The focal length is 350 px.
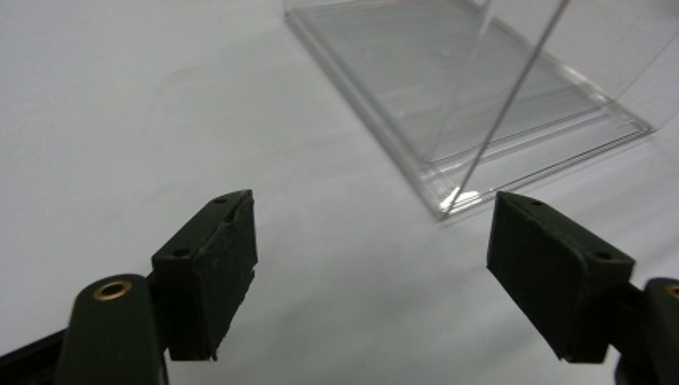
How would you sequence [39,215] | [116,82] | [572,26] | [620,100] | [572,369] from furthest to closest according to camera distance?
1. [572,26]
2. [620,100]
3. [116,82]
4. [39,215]
5. [572,369]

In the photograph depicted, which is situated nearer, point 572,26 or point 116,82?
point 116,82

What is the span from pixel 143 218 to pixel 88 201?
2.6 cm

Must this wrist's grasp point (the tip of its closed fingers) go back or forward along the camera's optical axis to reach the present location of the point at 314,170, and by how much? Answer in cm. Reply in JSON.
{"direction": "forward", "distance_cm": 4.9}

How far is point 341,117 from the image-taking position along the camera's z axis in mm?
187

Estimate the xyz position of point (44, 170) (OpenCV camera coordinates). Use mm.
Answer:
(-129, -10, 150)

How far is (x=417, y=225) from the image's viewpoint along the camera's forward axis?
0.149 meters

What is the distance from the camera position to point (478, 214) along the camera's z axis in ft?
0.509

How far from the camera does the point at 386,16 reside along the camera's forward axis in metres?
0.262

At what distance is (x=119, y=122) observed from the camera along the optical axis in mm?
171

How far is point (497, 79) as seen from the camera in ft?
0.731

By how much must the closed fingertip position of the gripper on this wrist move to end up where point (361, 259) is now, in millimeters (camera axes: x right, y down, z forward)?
(-1, 19, 23)

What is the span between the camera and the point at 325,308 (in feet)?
0.405

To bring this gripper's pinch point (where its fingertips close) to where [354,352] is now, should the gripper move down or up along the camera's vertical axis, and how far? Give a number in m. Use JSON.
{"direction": "down", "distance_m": 0.046}

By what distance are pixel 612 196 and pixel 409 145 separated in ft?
0.333

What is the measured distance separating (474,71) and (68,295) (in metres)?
0.240

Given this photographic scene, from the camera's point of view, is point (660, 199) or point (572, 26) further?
point (572, 26)

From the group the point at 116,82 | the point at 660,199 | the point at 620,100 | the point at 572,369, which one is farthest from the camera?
the point at 620,100

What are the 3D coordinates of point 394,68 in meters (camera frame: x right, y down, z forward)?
(0.035, -0.079, 0.221)

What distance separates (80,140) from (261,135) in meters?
0.084

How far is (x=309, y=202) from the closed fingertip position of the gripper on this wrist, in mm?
44

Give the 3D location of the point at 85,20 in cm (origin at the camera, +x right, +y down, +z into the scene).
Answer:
(-16.7, -11.3, 22.6)

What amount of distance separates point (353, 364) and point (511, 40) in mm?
252

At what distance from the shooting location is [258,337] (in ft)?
0.380

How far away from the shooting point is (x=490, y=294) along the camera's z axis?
132 mm

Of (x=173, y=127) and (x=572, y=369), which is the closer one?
(x=572, y=369)

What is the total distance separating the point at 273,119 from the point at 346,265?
90 mm
